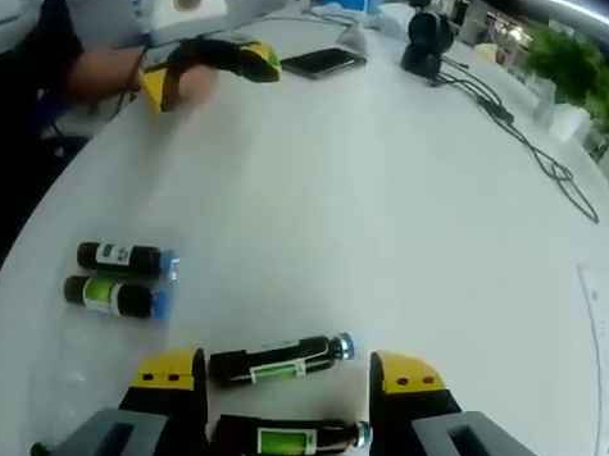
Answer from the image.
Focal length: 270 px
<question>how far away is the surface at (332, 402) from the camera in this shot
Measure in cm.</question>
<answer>About 11.8 cm.</answer>
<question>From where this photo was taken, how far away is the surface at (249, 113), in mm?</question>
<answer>About 267 mm.</answer>
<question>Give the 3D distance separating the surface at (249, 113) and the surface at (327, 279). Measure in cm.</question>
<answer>About 19.9 cm, straight-line.</answer>
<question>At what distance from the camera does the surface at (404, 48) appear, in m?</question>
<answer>Depth: 0.590 m.</answer>
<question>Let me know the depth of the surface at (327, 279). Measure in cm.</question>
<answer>I'd estimate 16.2 cm.</answer>
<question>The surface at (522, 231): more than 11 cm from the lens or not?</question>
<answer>Yep.</answer>
